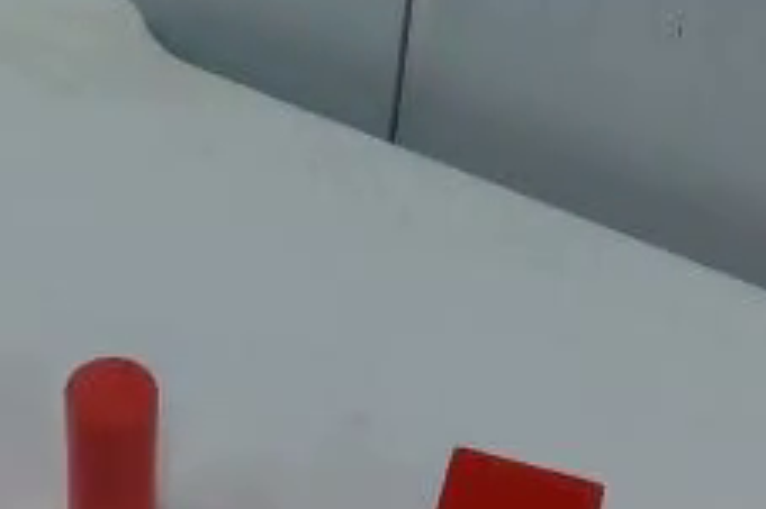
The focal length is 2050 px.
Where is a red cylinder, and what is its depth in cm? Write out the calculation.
Pixel: (109, 399)
Opposite edges: (69, 455), (153, 455)
Apparent size = 153 - 69 = 84 px
Actual size ≈ 2.6 cm
Distance = focal length · actual size / apparent size = 2050 · 2.6 / 84 = 63.5 cm
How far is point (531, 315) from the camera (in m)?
0.768
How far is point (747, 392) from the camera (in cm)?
74.2
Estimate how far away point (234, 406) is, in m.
0.721
